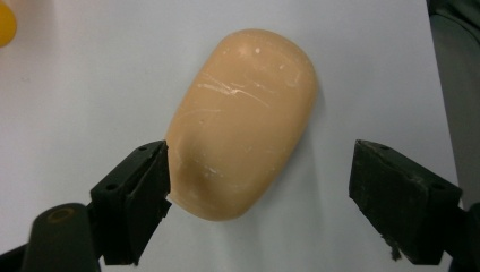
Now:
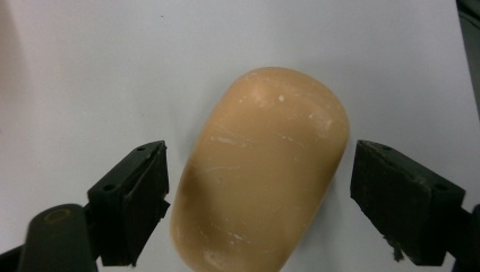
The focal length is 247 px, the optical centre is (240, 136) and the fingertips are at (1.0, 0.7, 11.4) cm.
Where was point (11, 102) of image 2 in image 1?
[40, 55]
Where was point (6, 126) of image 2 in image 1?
[32, 75]
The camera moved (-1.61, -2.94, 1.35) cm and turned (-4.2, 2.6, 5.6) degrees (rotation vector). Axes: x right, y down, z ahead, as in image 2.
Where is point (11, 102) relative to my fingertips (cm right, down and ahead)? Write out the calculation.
Same point in image 1: (40, 55)
Lens distortion: small
With the camera's turn undone = (40, 55) rotated by (4.2, -2.6, -5.6) degrees = (7, 53)
Shift in y = 53 - 102 = -49 px
Pixels from centre = 53 - 136 = -83 px
Depth = (focal length * move down - pixels from centre * move ahead) / shift = (247 * (-2.94) - (-83) * 1.35) / (-49) = (-726.18 - (-112.05)) / (-49) = -614.13 / (-49) = 12.5 cm
Right of the camera = (x - centre x) * depth / focal length = (11 - 240) * 12.5 / 247 = -11.6 cm
Down from the camera = (y - centre y) * depth / focal length = (102 - 136) * 12.5 / 247 = -1.7 cm
Offset = (right, down, depth) - fingertips = (-11.6, -1.7, 12.5) - (1.0, 0.7, 11.4) = (-12.6, -2.4, 1.1) cm
Between the fingers? no
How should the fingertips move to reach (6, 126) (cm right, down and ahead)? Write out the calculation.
Same point in image 1: (32, 75)
Lens distortion: small
With the camera's turn undone = (32, 75) rotated by (4.2, -2.6, -5.6) degrees = (2, 75)
Shift in y = 75 - 126 = -51 px
Pixels from centre = 75 - 136 = -61 px
Depth = (focal length * move down - pixels from centre * move ahead) / shift = (247 * (-2.94) - (-61) * 1.35) / (-51) = (-726.18 - (-82.35)) / (-51) = -643.83 / (-51) = 12.6 cm
Right of the camera ~ -12.1 cm
Down from the camera ~ -0.5 cm
Offset = (right, down, depth) - fingertips = (-12.1, -0.5, 12.6) - (1.0, 0.7, 11.4) = (-13.1, -1.2, 1.2) cm
Between the fingers? no
